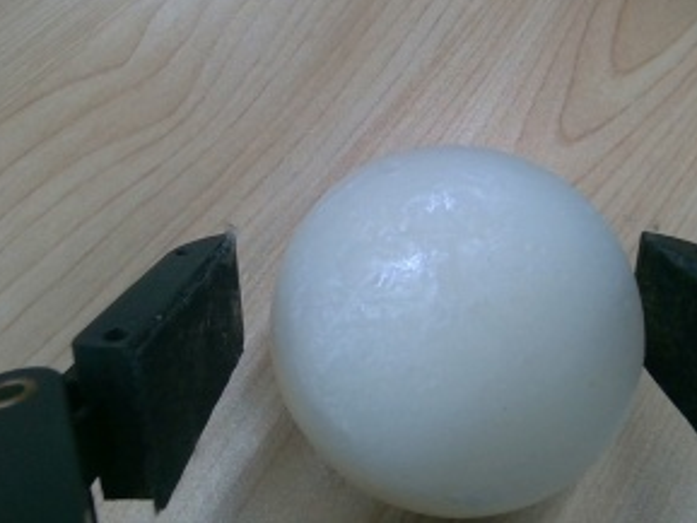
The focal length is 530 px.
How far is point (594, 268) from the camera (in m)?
0.076
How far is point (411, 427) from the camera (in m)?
0.069
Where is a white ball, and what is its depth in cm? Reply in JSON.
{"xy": [457, 338], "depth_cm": 6.9}
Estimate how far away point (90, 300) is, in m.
0.125
